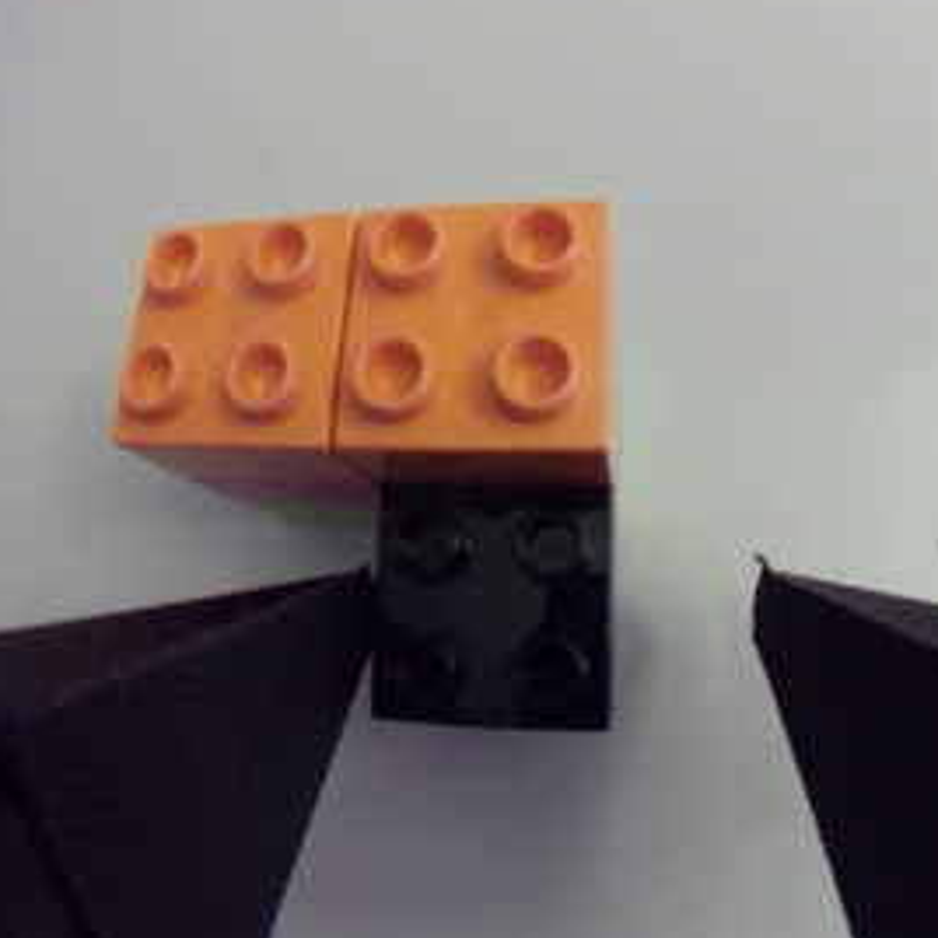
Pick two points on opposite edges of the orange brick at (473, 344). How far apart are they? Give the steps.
True size ≈ 3.1 cm
Opposite edges: (348, 344), (607, 344)
Size in the image = 607 − 348 = 259 px
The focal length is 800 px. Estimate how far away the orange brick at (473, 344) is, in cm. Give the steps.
Distance from the camera = focal length × true size ÷ size in the image = 800 × 3.1 ÷ 259 = 9.6 cm
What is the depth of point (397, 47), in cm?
17.9
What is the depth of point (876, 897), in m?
0.076
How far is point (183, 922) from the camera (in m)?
0.059
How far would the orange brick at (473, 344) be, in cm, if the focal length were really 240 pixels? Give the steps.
Distance from the camera = focal length × true size ÷ size in the image = 240 × 3.1 ÷ 259 = 2.9 cm
